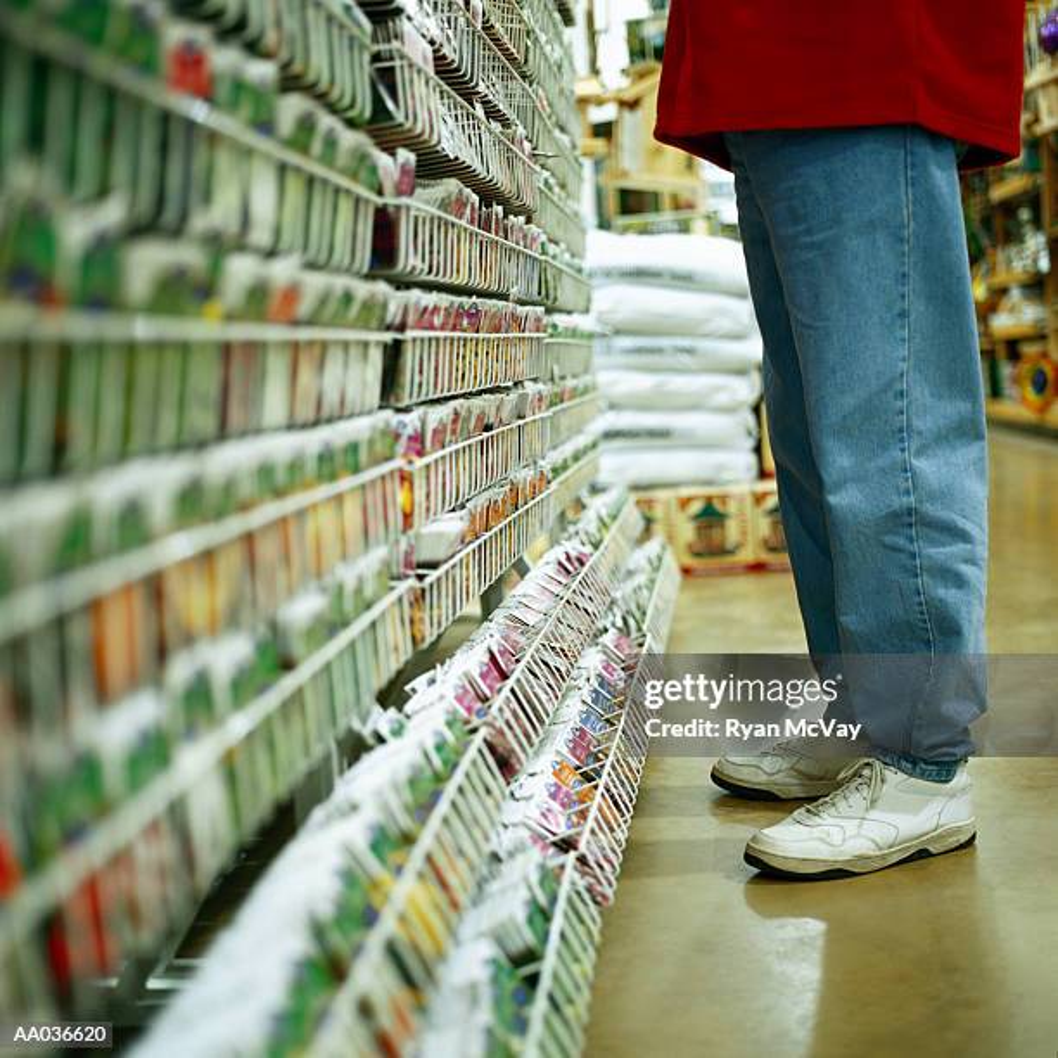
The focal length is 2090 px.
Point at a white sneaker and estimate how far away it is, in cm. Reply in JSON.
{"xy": [868, 825], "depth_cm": 267.7}
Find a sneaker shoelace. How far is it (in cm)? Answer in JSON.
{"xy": [851, 789], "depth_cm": 272.1}
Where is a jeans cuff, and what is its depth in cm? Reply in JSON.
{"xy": [918, 766], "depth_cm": 272.1}
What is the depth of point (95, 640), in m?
1.644
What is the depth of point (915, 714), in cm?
268.7
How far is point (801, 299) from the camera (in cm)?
266.9
